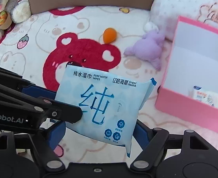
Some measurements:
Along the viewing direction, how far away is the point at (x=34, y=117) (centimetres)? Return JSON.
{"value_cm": 9.0}
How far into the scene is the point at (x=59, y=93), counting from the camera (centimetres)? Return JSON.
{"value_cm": 17.0}
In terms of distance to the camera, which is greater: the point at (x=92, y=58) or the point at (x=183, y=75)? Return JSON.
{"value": "point at (x=92, y=58)"}
